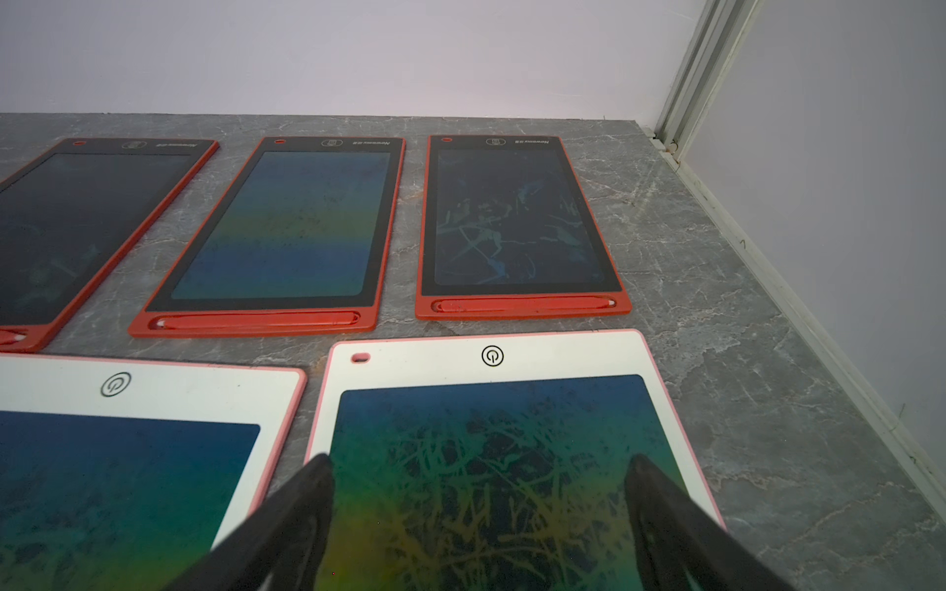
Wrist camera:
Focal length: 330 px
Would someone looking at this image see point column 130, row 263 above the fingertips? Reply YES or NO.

YES.

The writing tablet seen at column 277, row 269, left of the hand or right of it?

Looks like left.

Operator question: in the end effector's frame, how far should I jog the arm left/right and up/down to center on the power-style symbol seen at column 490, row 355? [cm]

The gripper should go 0.8 centimetres to the right and 3.3 centimetres down.

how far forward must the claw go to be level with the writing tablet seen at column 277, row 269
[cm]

About 15.0 centimetres along the axis.

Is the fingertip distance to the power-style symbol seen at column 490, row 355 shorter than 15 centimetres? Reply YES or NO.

YES

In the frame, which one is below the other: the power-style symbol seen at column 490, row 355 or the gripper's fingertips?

In the frame, the gripper's fingertips are below the power-style symbol seen at column 490, row 355.

